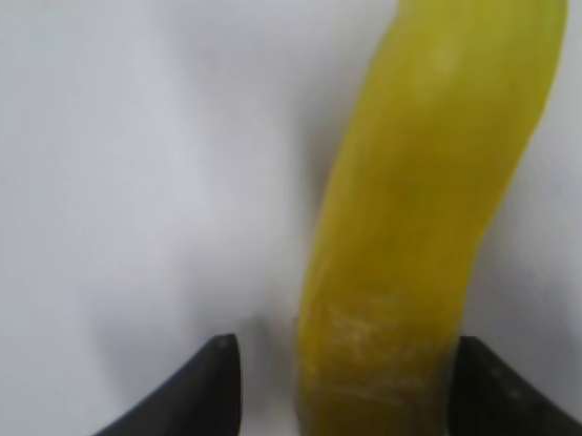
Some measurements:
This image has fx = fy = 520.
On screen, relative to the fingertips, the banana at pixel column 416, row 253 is higher.
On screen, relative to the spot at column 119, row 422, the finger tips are higher.
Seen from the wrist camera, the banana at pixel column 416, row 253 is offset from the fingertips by 1.5 cm right.
